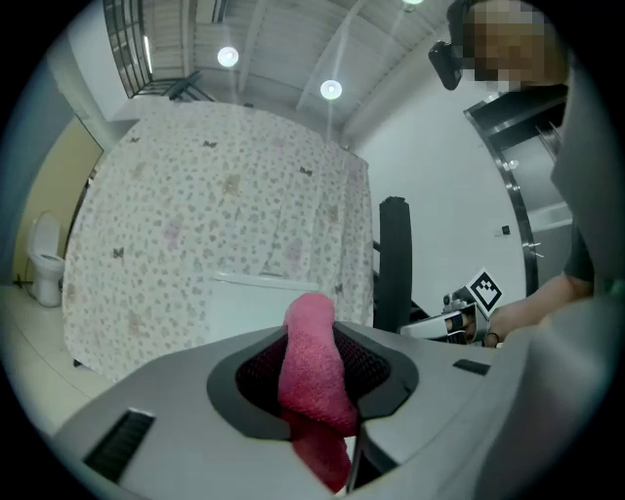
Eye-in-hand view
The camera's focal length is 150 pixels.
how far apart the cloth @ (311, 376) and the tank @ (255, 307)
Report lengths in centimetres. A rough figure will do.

approximately 41 cm

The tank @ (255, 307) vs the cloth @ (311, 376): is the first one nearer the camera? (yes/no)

no

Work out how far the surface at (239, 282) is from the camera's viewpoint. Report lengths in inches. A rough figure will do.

approximately 16 in

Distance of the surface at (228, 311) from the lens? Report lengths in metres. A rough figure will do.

approximately 0.38 m

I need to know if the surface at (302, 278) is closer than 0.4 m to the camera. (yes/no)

no

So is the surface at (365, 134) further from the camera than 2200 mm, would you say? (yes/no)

yes

